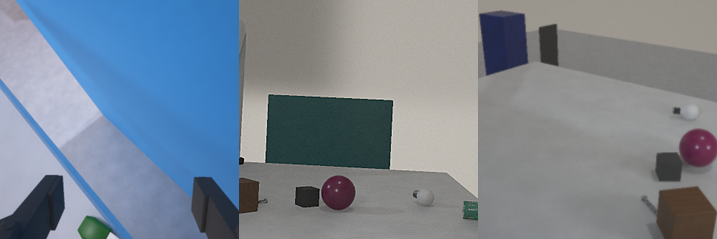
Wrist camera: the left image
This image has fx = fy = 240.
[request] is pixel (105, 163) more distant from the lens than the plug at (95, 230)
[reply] yes
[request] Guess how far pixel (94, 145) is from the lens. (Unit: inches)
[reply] The camera is 48.1 in from pixel (94, 145).
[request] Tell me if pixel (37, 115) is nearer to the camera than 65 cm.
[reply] no
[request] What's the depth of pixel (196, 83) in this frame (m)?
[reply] Pixel (196, 83) sits about 0.214 m away.
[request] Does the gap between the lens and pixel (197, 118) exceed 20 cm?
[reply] yes
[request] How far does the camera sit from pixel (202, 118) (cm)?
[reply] Maybe 26.5 cm.
